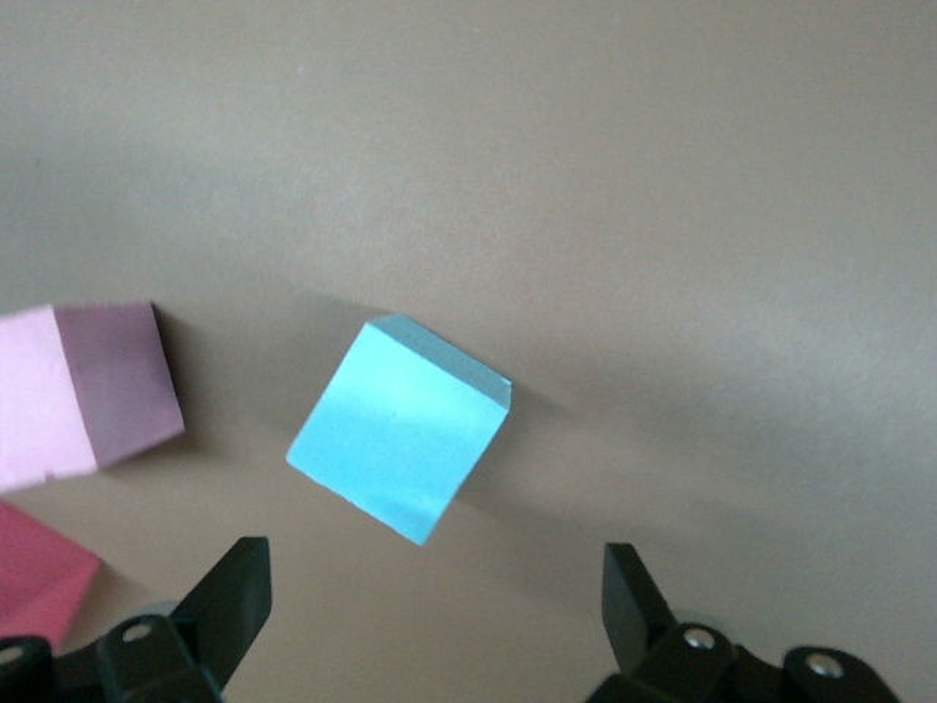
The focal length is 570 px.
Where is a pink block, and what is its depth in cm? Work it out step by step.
Position in the image: (73, 390)
Opposite edges: (57, 308), (95, 471)
Apparent size = √((95 − 57)² + (471 − 308)²) = 167 px
Actual size ≈ 6.2 cm
Depth = focal length × actual size / apparent size = 570 × 6.2 / 167 = 21.2 cm
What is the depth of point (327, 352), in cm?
26.0
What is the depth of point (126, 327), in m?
0.24
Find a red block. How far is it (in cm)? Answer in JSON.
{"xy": [38, 571], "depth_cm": 25.8}
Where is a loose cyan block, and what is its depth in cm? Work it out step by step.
Position in the image: (398, 429)
Opposite edges: (330, 380), (472, 468)
Apparent size = √((472 − 330)² + (468 − 380)²) = 167 px
Actual size ≈ 5.9 cm
Depth = focal length × actual size / apparent size = 570 × 5.9 / 167 = 20.1 cm
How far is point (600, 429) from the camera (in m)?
0.26
